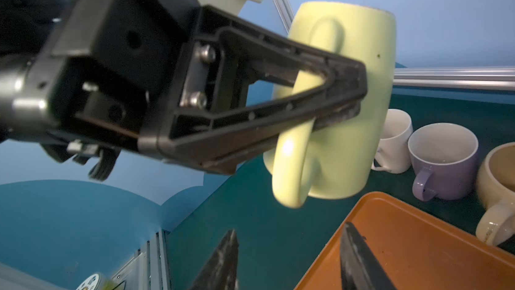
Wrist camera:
If you stood in front of the camera looking at it, would the orange tray seen at <458, 278> be on your left?
yes
Which side should I shove the mug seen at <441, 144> from, right or left, so it slides out of the frame across the closer side edge?
left
